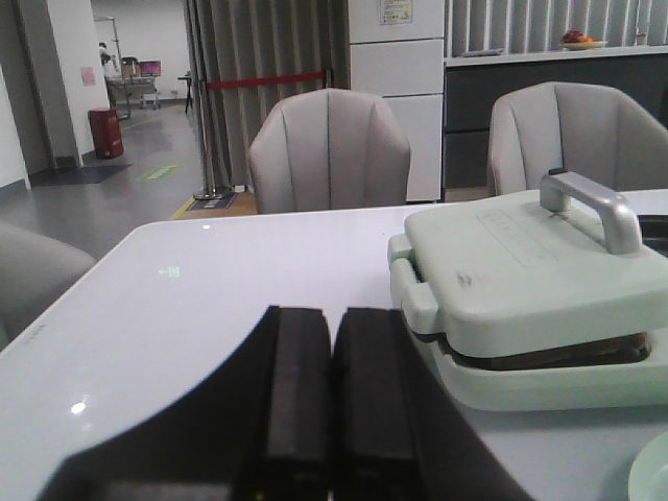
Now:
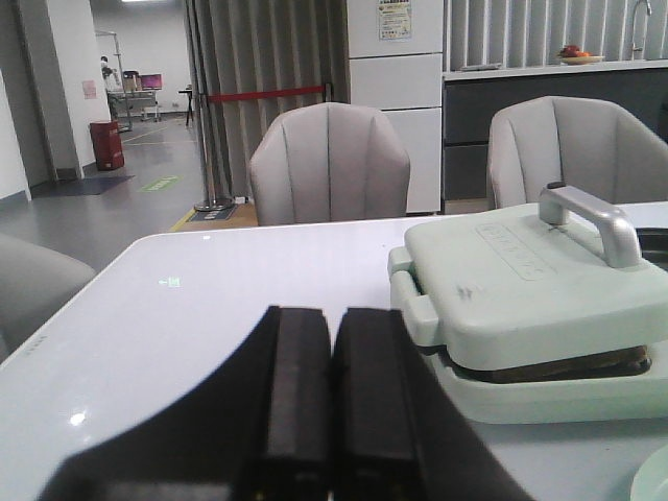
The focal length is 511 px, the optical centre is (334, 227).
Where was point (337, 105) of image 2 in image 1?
[337, 92]
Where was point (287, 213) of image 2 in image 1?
[287, 201]
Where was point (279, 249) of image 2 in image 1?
[278, 237]
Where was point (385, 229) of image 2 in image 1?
[385, 217]
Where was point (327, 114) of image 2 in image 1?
[327, 100]
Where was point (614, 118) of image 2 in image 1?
[616, 104]
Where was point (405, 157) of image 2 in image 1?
[406, 144]
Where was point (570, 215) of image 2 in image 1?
[571, 201]
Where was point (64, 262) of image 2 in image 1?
[63, 250]
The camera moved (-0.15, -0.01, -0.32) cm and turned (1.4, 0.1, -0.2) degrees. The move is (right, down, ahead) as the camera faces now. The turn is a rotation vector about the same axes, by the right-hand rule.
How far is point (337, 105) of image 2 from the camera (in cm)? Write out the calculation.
In image 1: (337, 92)
Lens distortion: small
With the camera's turn undone = (337, 92) rotated by (-1.4, -0.1, 0.2) degrees = (337, 105)
Parallax in x = 337 - 337 = 0 px, too small to triangulate
Estimated depth ≈ 166.0 cm
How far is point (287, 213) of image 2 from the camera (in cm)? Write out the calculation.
In image 1: (287, 201)
Lens distortion: small
With the camera's turn undone = (287, 201) rotated by (-1.4, -0.1, 0.2) degrees = (286, 213)
Parallax in x = 286 - 287 = -1 px, too small to triangulate
Estimated depth ≈ 160.6 cm
